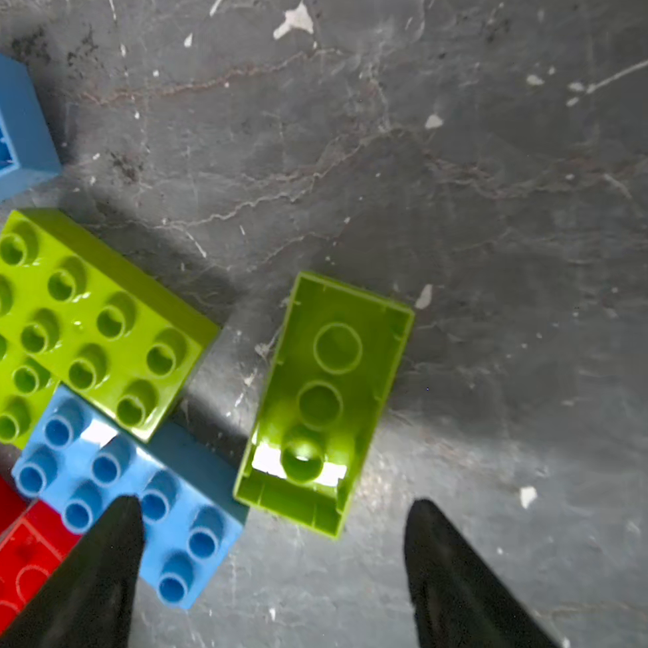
Moving the green brick @ (324, 403) over to the blue brick @ (173, 524) requires a horizontal shift in the frame to the left.
The answer for where the blue brick @ (173, 524) is vertically in the image relative to the green brick @ (324, 403) is down.
